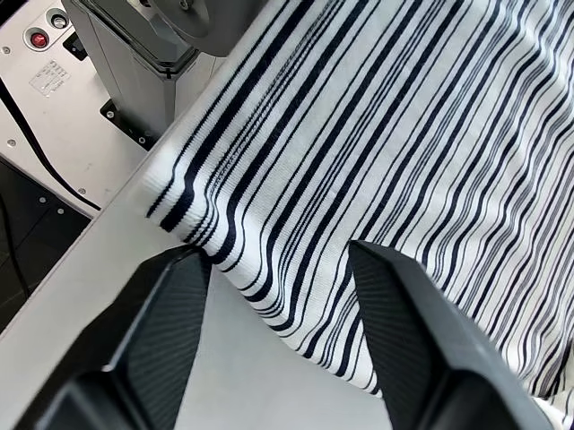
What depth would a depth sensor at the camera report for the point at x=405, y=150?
approx. 5.2 inches

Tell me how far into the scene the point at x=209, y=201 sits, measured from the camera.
approx. 3.6 inches

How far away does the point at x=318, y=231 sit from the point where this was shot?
approx. 4.8 inches

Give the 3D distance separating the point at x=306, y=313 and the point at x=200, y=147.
approx. 3.2 inches

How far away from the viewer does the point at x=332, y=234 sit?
approx. 4.9 inches

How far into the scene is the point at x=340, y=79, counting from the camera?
approx. 4.5 inches

